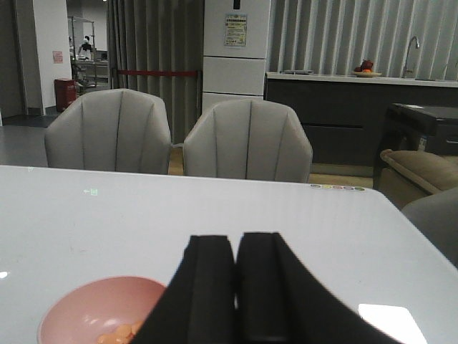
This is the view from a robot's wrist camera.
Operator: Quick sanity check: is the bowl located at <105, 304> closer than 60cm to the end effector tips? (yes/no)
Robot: Yes.
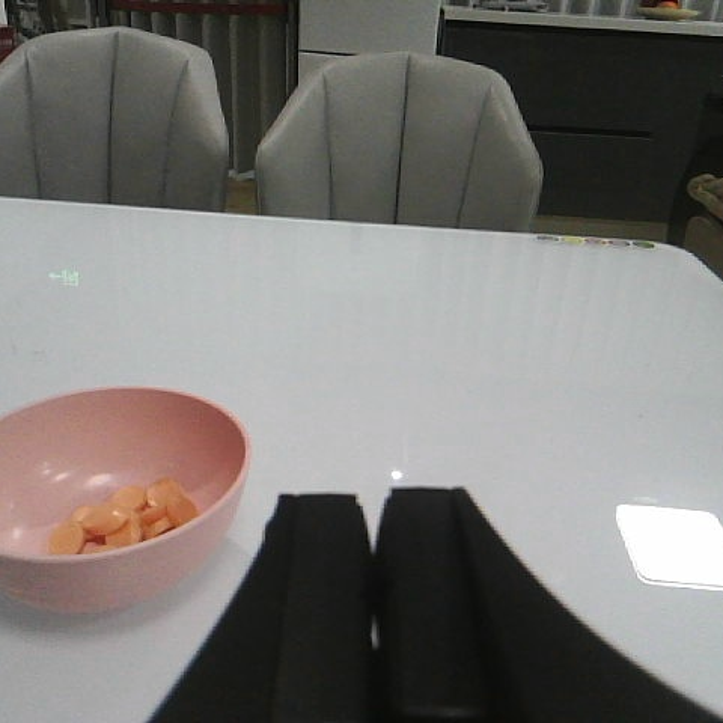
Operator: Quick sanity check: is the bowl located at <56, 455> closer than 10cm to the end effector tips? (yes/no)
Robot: No.
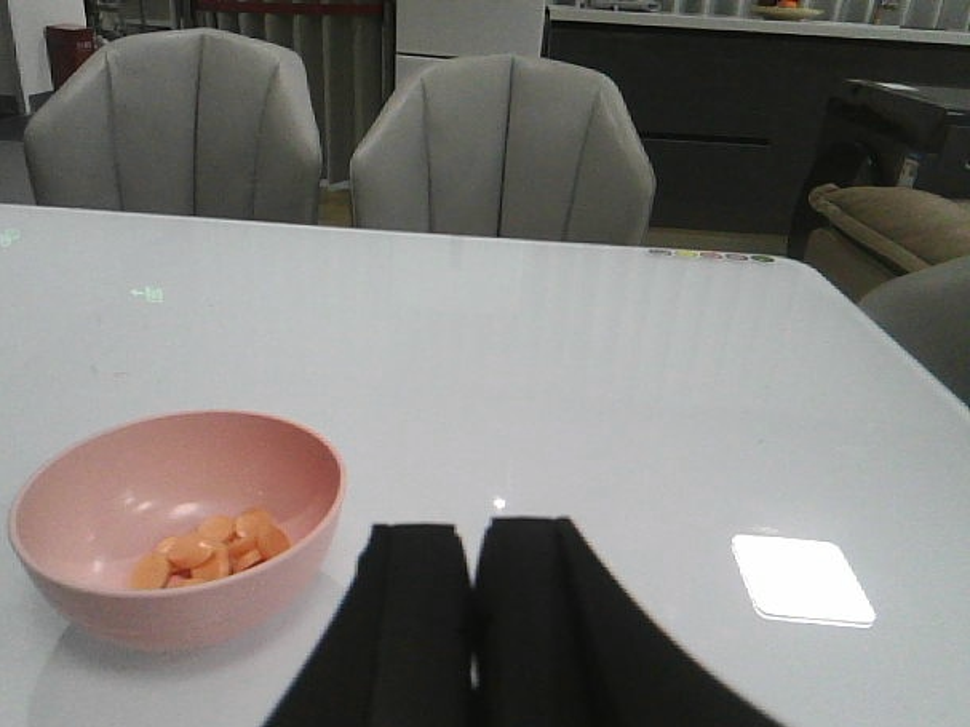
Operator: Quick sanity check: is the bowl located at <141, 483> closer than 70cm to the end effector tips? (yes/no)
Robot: Yes.
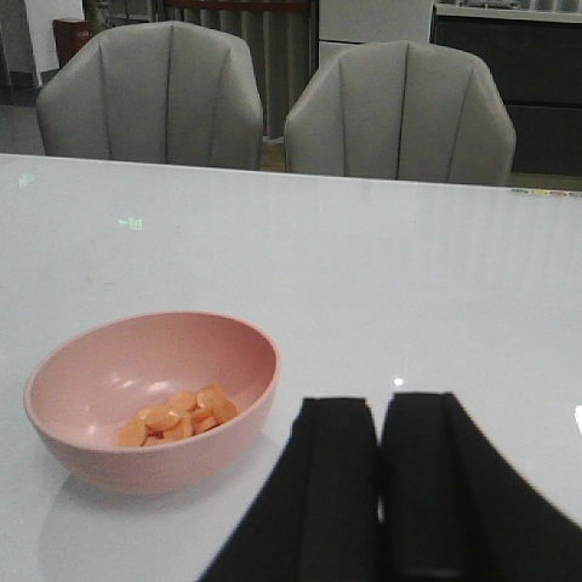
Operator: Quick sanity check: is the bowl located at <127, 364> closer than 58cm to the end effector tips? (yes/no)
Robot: Yes.
